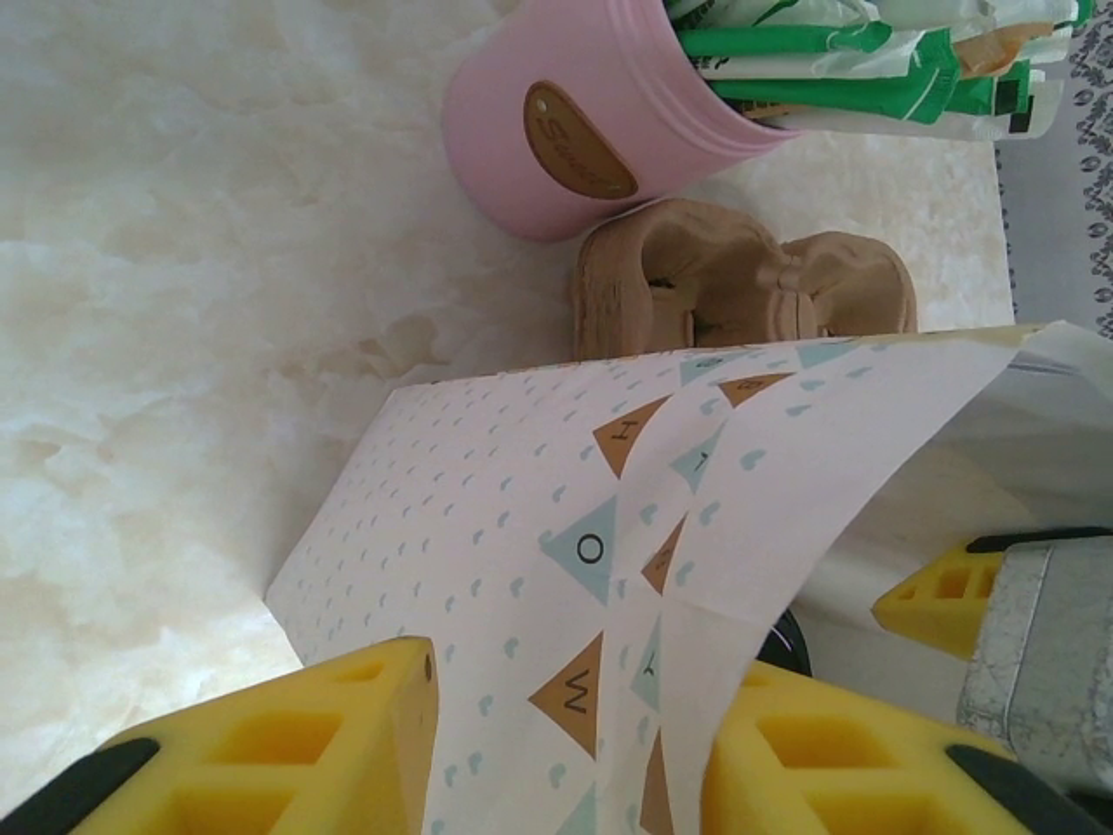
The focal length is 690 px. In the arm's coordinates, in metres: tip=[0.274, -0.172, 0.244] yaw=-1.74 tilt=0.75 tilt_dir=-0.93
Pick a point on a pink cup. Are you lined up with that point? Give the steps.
Pink cup: pixel (581, 117)
Going straight down, the gripper lands at: (253, 528)
Offset right in the picture ≈ 0.092 m
Offset up in the picture ≈ 0.158 m
Picture right, in the arm's axes = (cos(yaw), sin(yaw)) = (cos(-1.74), sin(-1.74)) = (-0.168, -0.986)
Picture up, in the arm's axes = (-sin(yaw), cos(yaw)) = (0.986, -0.168)
Move = offset right * picture right + offset up * picture up = 0.092 * (-0.168, -0.986) + 0.158 * (0.986, -0.168) = (0.140, -0.117) m
Target = tip + move = (0.274, -0.172) + (0.140, -0.117) = (0.414, -0.289) m
Length of the move = sqrt(0.140^2 + (-0.117)^2) = 0.182 m
Lined up (within 0.02 m)? 0.182 >= 0.02, so no
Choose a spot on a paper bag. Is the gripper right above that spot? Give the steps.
Paper bag: pixel (613, 496)
Going straight down, the gripper lands at: (253, 528)
Offset right in the picture ≈ 0.013 m
Offset up in the picture ≈ 0.024 m
Picture right, in the arm's axes = (cos(yaw), sin(yaw)) = (cos(-1.74), sin(-1.74)) = (-0.168, -0.986)
Picture up, in the arm's axes = (-sin(yaw), cos(yaw)) = (0.986, -0.168)
Move = offset right * picture right + offset up * picture up = 0.013 * (-0.168, -0.986) + 0.024 * (0.986, -0.168) = (0.021, -0.017) m
Target = tip + move = (0.274, -0.172) + (0.021, -0.017) = (0.295, -0.189) m
Length of the move = sqrt(0.021^2 + (-0.017)^2) = 0.027 m
Lined up (within 0.02 m)? 0.027 >= 0.02, so no
